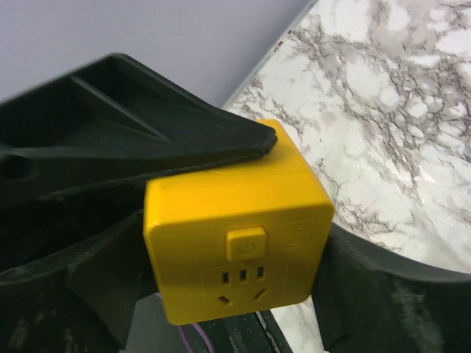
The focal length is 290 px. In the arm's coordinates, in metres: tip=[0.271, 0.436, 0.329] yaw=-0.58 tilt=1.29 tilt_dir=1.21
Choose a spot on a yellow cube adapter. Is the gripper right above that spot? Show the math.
Yellow cube adapter: at (236, 233)
Going straight down, the gripper lands at: (226, 216)
Offset right in the picture ≈ 0.040 m
Offset up in the picture ≈ -0.018 m
Picture right, in the arm's axes = (cos(yaw), sin(yaw)) = (cos(-0.58), sin(-0.58)) = (0.836, -0.548)
Picture up, in the arm's axes = (-sin(yaw), cos(yaw)) = (0.548, 0.836)
Move = offset right × picture right + offset up × picture up = 0.040 × (0.836, -0.548) + (-0.018) × (0.548, 0.836) = (0.024, -0.037) m
Goal = tip + move = (0.271, 0.436) + (0.024, -0.037) = (0.295, 0.399) m
Length of the move = √(0.024² + (-0.037)²) = 0.044 m
Lined up (within 0.02 m)? 0.044 ≥ 0.02, so no
